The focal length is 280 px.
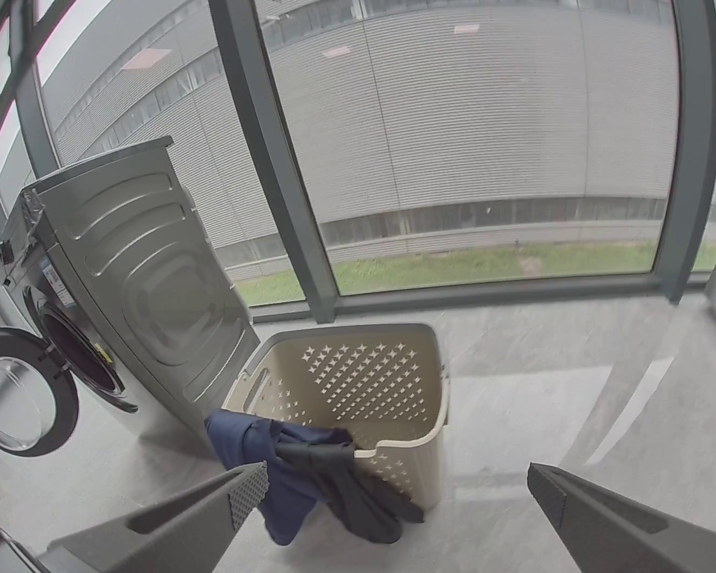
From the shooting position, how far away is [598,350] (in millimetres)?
707

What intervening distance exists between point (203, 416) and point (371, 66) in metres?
1.144

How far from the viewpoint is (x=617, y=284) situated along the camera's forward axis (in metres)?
0.885

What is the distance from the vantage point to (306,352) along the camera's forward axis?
2.029 feet

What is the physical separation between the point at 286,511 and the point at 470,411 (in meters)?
0.528

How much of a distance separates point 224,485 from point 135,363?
2.063 ft

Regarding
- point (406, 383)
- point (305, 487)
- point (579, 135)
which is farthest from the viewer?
point (579, 135)

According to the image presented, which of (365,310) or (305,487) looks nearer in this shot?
(305,487)

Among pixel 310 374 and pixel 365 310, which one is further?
pixel 365 310

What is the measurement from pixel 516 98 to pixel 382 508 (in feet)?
3.777

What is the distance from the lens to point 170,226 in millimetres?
646

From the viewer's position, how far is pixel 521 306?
1008 mm

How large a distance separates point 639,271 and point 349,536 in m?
1.502

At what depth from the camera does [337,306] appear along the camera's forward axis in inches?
48.34

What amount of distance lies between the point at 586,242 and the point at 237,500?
1.303 m

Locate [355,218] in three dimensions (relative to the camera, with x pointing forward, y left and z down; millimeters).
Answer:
(1091, 11, -263)

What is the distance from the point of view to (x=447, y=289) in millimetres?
1130

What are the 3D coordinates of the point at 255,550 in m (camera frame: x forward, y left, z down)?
(0.483, 0.270, 0.618)

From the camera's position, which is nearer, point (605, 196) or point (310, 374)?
point (310, 374)

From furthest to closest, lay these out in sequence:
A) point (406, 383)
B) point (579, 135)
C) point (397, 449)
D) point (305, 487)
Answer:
point (579, 135) > point (406, 383) > point (305, 487) > point (397, 449)

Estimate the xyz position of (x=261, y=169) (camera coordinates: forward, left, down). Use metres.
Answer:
(0.894, 0.320, -0.389)

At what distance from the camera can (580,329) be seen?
810 mm

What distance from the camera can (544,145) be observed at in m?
0.795
